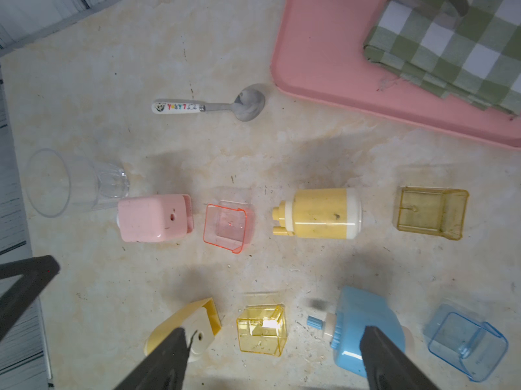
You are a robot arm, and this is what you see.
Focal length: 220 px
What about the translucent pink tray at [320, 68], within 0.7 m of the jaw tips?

yes

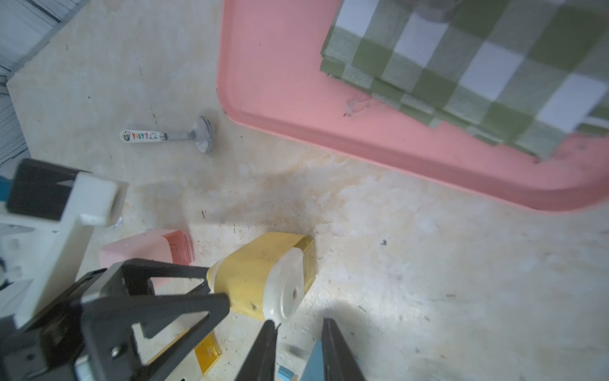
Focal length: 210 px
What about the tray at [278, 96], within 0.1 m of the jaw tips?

no

